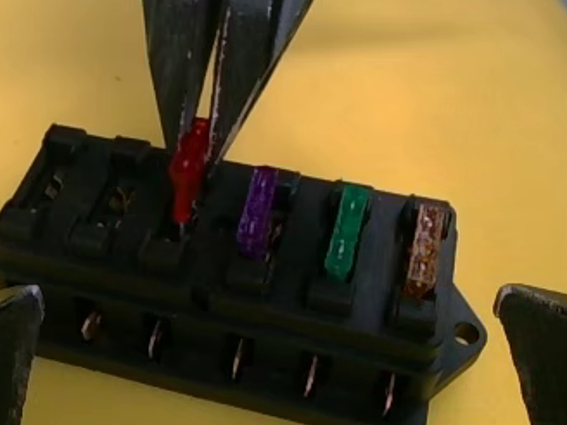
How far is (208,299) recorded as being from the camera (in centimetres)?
13.0

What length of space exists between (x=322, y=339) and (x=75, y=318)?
52 millimetres

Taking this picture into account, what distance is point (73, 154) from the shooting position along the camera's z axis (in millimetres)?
145

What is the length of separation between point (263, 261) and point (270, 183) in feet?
0.06

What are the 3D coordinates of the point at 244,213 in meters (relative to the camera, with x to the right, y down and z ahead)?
(-0.008, 0.000, 0.135)

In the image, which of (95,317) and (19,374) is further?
(95,317)

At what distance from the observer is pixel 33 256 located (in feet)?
0.43

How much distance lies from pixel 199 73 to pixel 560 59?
136 millimetres

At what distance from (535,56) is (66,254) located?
15.8 centimetres

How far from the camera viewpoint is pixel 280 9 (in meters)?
0.12

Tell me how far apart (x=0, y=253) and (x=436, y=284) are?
0.09 metres

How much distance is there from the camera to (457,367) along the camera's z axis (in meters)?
0.14

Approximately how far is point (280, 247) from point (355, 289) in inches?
0.66

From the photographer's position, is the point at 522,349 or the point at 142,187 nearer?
the point at 522,349

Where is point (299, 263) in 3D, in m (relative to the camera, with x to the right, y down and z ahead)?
(0.003, 0.010, 0.135)

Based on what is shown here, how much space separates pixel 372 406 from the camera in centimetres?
13.7

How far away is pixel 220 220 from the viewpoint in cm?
13.9

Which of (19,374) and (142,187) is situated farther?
(142,187)

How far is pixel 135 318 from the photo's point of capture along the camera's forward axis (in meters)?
0.14

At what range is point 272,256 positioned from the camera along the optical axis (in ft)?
0.44

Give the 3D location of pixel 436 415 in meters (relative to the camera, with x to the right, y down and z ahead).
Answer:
(0.033, 0.044, 0.147)
